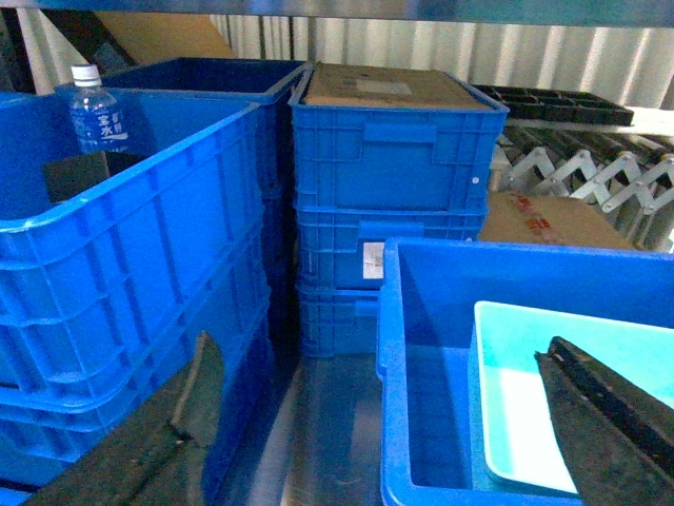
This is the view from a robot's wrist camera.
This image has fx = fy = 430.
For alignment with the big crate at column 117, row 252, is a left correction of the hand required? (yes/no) yes
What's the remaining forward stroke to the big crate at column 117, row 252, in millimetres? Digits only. 214
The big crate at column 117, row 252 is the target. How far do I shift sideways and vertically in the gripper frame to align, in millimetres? left 186, down 90
